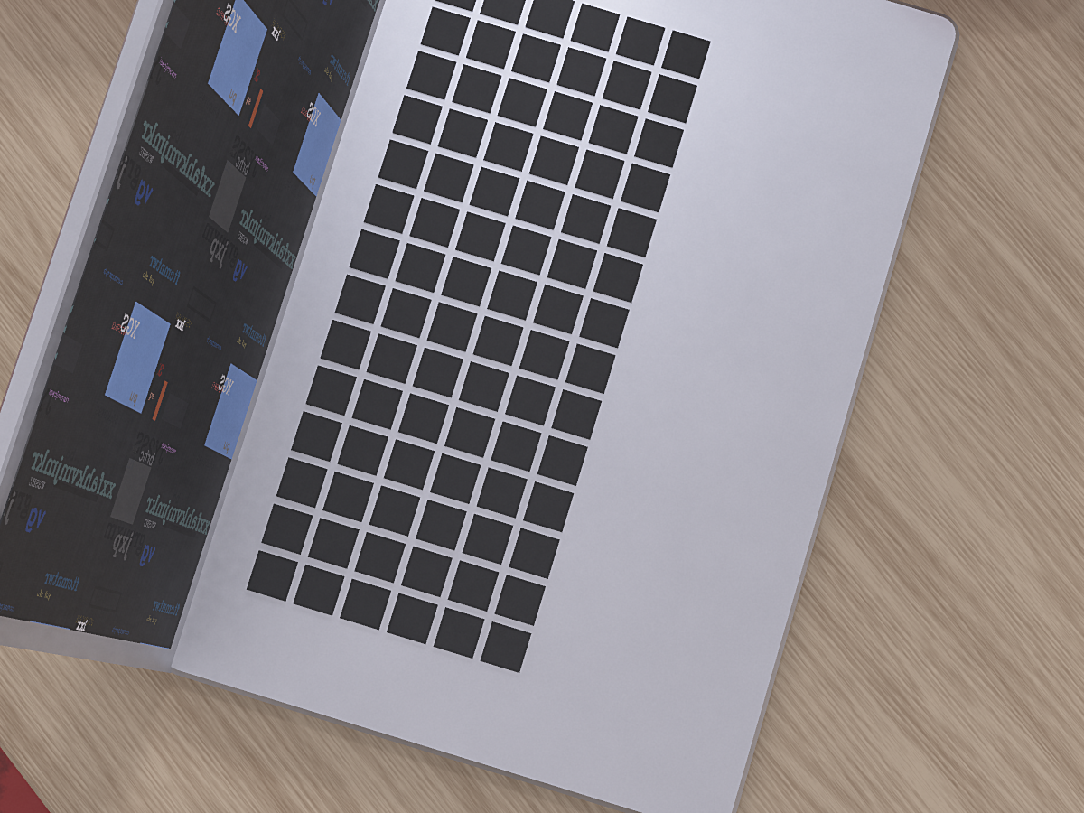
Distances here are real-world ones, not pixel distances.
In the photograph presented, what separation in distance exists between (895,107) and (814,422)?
0.13m

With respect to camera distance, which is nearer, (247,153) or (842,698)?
(247,153)

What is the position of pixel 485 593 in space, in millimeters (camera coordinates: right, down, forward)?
(-22, 73, 866)

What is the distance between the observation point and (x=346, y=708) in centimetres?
86.1

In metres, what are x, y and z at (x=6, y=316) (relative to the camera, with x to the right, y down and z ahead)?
(-0.214, -0.036, 0.891)

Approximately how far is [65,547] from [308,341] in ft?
0.59

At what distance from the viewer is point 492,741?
860mm

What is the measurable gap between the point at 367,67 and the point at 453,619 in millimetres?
223

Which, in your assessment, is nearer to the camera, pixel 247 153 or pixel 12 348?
pixel 247 153

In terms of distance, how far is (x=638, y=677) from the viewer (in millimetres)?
864

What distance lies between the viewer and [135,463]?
766mm

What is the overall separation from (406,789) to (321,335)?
0.18 metres

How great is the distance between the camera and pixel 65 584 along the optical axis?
0.73m

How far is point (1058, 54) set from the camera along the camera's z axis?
0.91 m

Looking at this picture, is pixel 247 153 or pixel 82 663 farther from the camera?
pixel 82 663

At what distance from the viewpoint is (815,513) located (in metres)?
0.87

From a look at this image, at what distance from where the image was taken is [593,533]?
0.87m

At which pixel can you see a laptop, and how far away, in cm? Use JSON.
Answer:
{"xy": [467, 365], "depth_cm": 87.8}
